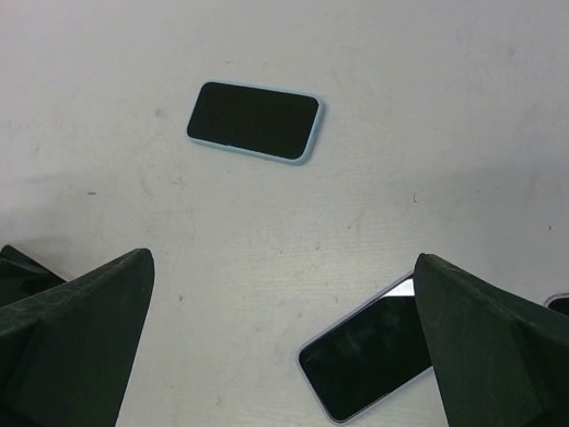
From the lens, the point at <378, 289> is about 39 centimeters away.
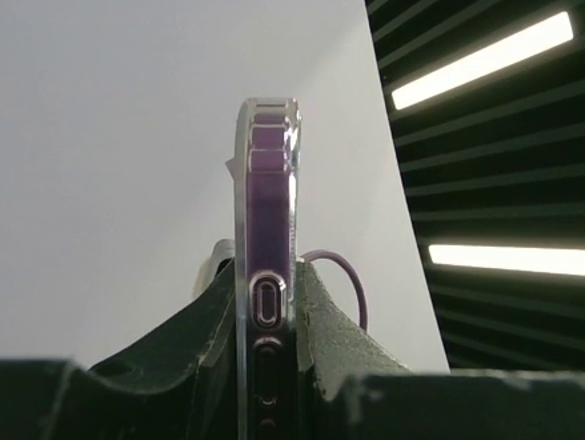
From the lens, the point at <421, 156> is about 312 centimeters away.
